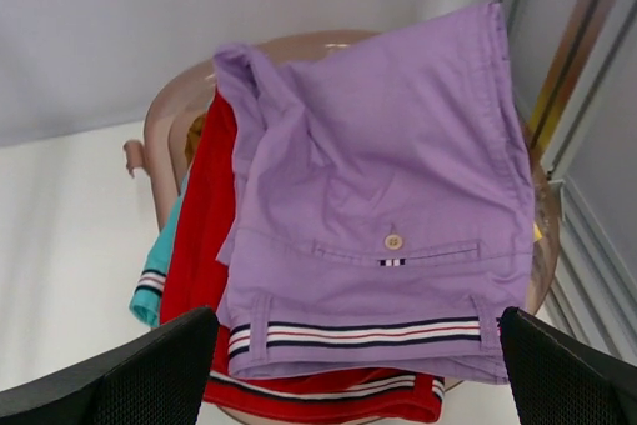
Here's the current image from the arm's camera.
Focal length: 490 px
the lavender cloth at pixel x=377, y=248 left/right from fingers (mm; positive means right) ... 13
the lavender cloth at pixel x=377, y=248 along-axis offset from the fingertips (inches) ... 7.0
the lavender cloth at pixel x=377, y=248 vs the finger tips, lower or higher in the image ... higher
